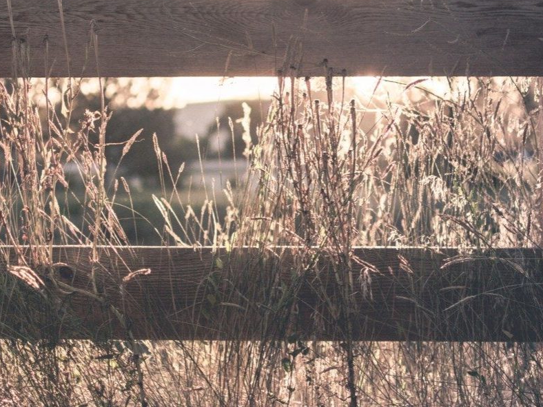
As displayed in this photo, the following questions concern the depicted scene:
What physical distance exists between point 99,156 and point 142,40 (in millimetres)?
434

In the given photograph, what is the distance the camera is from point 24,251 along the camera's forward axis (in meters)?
2.36

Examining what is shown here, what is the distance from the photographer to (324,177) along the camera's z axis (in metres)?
2.31

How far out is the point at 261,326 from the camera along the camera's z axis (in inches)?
90.4

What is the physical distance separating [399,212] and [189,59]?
1143mm

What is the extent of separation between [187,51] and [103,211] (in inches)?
22.2

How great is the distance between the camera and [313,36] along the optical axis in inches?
98.5

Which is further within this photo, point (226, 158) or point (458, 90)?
point (226, 158)

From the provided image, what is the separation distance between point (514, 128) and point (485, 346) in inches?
33.8

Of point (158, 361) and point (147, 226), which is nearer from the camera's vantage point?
point (158, 361)

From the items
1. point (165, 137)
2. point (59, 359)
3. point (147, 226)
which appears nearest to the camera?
point (59, 359)

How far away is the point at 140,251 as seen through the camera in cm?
240

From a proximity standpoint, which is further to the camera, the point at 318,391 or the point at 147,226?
the point at 147,226

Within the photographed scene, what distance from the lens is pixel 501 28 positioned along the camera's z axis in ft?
8.19

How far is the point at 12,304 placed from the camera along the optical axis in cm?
227

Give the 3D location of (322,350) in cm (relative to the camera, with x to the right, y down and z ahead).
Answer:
(16, 46, 252)

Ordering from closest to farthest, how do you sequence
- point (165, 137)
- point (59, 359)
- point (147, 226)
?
point (59, 359), point (147, 226), point (165, 137)

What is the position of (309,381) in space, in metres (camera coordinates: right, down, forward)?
(0.11, 0.50, 2.28)

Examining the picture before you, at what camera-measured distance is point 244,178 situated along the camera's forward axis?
242cm

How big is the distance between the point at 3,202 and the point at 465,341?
1.41m

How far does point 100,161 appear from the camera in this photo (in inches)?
91.4

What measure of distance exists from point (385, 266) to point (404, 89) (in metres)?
0.56

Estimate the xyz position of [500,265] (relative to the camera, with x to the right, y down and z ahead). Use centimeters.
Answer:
(68, 18, 240)
